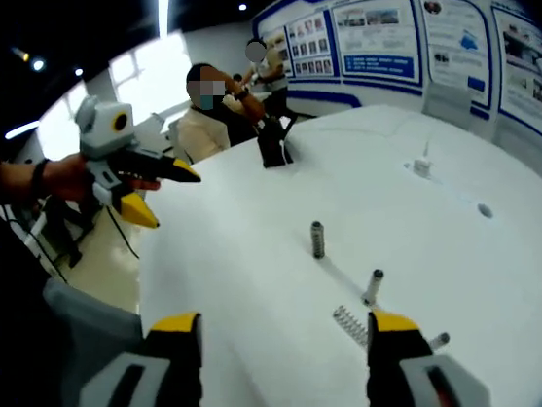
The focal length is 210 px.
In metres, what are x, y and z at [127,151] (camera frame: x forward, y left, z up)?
(0.223, 0.196, 0.074)

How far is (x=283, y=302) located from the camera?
22.0 centimetres

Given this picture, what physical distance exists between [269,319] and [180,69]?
458.1cm

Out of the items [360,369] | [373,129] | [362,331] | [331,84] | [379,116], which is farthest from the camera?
[331,84]

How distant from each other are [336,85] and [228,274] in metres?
3.007

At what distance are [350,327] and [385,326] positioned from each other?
139 millimetres

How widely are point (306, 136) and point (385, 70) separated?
2004mm

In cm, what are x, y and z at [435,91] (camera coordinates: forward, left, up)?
(113.0, -137.8, 102.1)

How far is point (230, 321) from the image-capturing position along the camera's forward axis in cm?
21.2

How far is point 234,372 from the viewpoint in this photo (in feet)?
0.523

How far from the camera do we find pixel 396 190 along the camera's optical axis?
331 mm

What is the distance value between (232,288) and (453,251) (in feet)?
1.056

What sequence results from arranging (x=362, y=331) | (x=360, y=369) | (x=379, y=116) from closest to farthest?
(x=360, y=369), (x=362, y=331), (x=379, y=116)

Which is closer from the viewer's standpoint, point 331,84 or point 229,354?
point 229,354

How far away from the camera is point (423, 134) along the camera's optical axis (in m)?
0.521

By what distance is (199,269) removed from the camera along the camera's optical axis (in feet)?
0.947

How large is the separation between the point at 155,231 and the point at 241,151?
1.189 ft

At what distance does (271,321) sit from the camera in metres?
0.203

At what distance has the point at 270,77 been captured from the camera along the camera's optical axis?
197.8 centimetres

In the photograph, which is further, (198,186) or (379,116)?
(379,116)

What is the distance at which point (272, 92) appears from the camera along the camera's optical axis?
212.3 centimetres

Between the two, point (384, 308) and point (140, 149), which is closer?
point (384, 308)

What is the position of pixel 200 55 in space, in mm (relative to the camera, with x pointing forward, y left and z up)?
(3265, 1505, 3088)
